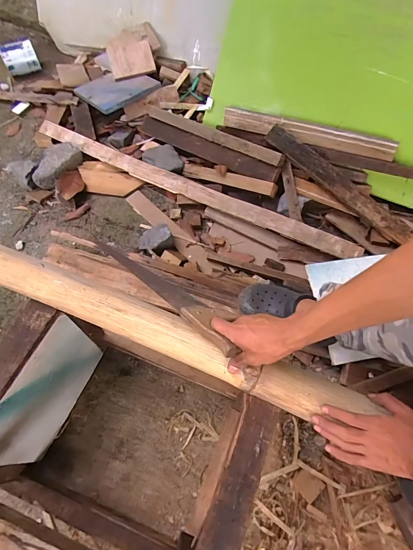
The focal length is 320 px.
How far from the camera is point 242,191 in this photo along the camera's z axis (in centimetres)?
104.2

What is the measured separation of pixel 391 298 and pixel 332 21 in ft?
3.355

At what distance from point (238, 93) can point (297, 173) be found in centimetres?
54.7

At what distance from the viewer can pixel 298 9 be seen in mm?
972

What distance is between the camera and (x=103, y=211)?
110.5cm

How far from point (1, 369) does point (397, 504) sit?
36.40 inches

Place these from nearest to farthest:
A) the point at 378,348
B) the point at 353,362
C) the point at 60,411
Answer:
the point at 378,348 < the point at 60,411 < the point at 353,362

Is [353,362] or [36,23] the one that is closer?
[353,362]

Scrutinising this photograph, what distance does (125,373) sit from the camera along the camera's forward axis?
90.0cm

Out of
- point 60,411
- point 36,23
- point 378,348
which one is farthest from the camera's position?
point 36,23

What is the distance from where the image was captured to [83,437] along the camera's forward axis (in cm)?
82.2

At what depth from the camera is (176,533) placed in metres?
0.747

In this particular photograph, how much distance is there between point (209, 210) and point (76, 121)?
23.99 inches

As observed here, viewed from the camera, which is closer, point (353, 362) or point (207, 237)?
point (353, 362)

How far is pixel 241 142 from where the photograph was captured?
1.023 m

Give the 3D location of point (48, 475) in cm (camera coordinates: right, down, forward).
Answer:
(-37.8, 48.1, 77.2)

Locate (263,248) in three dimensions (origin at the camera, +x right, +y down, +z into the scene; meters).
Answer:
(0.184, -0.085, 1.047)

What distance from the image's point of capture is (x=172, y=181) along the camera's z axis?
3.549 ft

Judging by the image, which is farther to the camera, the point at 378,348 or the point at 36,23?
the point at 36,23

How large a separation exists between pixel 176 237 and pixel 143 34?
77.3cm

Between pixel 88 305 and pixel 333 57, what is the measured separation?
1.113 meters

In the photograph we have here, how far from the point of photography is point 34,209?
42.70 inches

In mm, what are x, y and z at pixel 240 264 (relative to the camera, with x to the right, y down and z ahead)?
(106, -32, 999)
